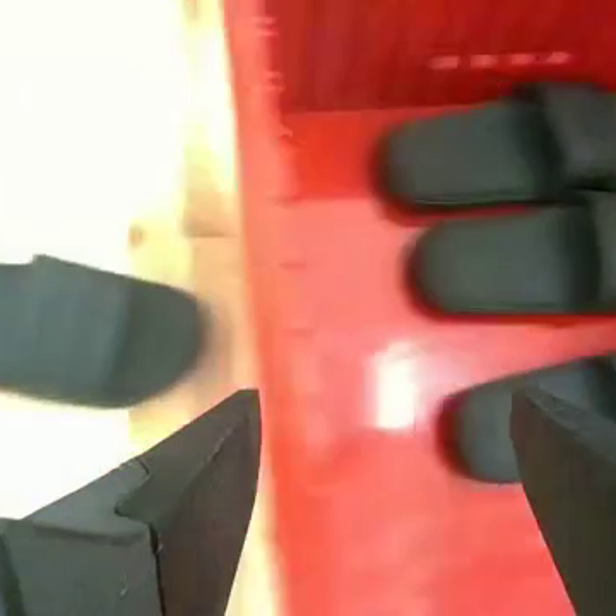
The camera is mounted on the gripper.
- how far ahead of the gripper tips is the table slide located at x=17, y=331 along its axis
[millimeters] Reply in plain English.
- Along the tool axis, the table slide located at x=17, y=331 sits beyond the tool tip by 219 millimeters.
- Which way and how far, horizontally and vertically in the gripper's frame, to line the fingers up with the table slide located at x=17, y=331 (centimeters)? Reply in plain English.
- In the tool frame, pointing the fingers straight at the table slide located at x=17, y=331 calls for a shift of 21 centimeters left and 8 centimeters down.
